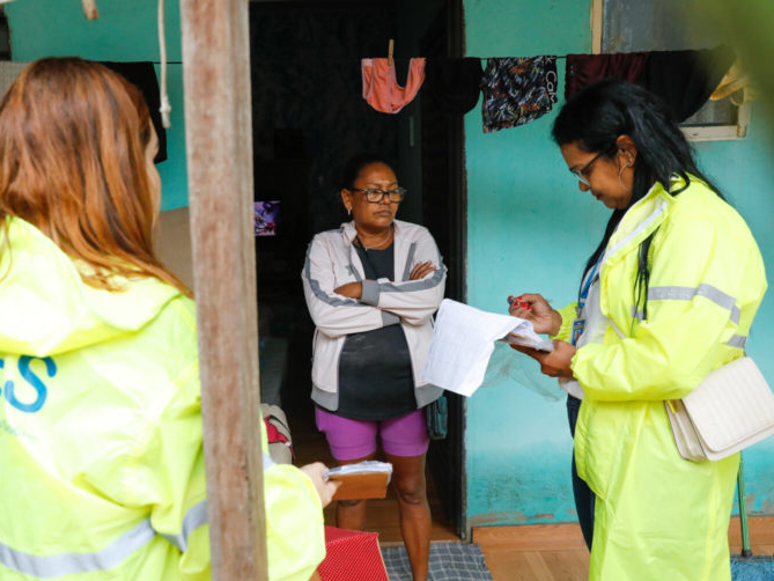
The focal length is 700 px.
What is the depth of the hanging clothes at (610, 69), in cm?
244.9
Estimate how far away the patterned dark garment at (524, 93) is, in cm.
252.9
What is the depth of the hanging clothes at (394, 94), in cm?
246.5
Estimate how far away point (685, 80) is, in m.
2.398
